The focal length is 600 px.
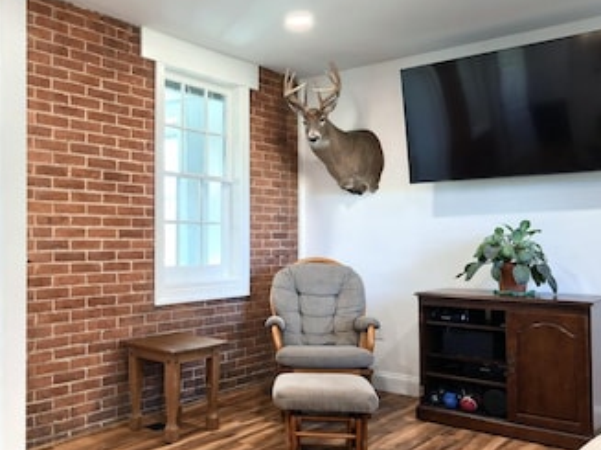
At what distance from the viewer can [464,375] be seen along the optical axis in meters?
4.02

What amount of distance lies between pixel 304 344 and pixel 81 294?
4.97 feet

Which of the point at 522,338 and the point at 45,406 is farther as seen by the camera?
the point at 522,338

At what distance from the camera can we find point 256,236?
15.7 feet

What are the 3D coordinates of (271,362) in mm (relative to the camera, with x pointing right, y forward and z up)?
(-255, 4890, -1138)

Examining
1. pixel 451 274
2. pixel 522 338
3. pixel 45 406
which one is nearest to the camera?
pixel 45 406

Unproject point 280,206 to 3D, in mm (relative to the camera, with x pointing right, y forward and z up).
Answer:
(-190, 5076, 148)

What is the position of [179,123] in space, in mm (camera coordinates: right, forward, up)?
(-894, 4310, 733)

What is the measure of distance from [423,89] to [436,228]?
1019 millimetres

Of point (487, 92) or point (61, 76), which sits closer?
point (61, 76)

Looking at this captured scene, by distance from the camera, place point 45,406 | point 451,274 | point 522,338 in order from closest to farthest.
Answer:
point 45,406 → point 522,338 → point 451,274

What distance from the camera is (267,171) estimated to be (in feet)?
16.2

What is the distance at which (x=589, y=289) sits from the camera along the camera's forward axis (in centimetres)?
411

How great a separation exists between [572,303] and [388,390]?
1.71 meters

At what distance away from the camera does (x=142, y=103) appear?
3847 millimetres

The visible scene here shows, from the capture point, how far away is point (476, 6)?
384 cm

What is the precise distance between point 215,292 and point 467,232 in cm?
187

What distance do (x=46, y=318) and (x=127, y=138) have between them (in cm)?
126

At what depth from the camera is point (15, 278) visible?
3.01 m

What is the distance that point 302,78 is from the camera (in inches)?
209

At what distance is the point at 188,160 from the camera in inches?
172

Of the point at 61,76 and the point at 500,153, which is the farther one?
the point at 500,153

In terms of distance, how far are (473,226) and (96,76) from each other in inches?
110
